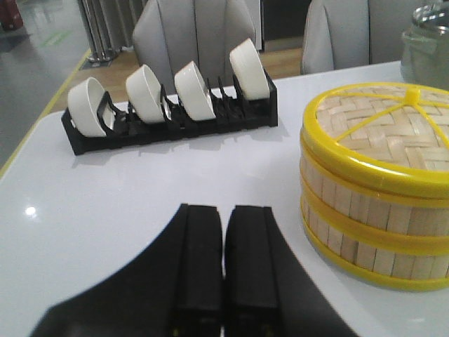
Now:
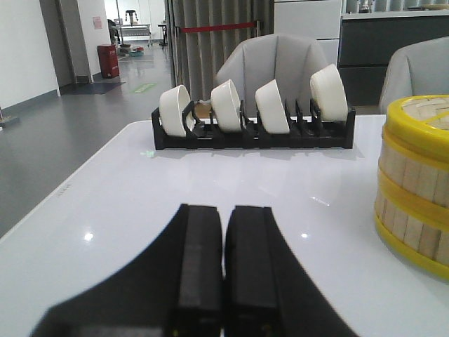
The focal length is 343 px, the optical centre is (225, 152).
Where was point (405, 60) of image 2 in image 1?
[322, 8]
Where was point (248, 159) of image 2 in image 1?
[177, 154]
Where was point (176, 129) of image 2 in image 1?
[93, 130]
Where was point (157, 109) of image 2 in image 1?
[67, 111]
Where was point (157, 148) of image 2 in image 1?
[76, 153]
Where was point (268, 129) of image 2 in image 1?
[193, 117]
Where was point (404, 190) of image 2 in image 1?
[323, 203]
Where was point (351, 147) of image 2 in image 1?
[276, 124]
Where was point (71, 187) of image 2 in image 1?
out of view
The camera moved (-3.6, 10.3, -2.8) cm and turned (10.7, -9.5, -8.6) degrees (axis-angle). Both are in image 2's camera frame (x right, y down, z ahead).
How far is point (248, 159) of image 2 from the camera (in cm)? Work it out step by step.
In image 1: (177, 154)
Lens distortion: small
With the camera's turn undone = (177, 154) rotated by (-10.7, 9.5, 8.6) degrees = (229, 215)
Parallax in y = 215 − 159 = 56 px
Pixels from centre = 215 − 152 = 63 px
Depth = (focal length × move down − pixels from centre × move ahead) ÷ parallax = (343 × 10.3 − 63 × (-2.8)) ÷ 56 = (3532.9 − (-176.4)) ÷ 56 = 3709.3 ÷ 56 = 66.2 cm
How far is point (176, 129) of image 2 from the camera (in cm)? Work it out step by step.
In image 1: (93, 130)
Lens distortion: small
With the camera's turn undone = (93, 130) rotated by (-10.7, 9.5, 8.6) degrees = (155, 179)
Parallax in y = 179 − 129 = 50 px
Pixels from centre = 179 − 152 = 27 px
Depth = (focal length × move down − pixels from centre × move ahead) ÷ parallax = (343 × 10.3 − 27 × (-2.8)) ÷ 50 = (3532.9 − (-75.6)) ÷ 50 = 3608.5 ÷ 50 = 72.2 cm
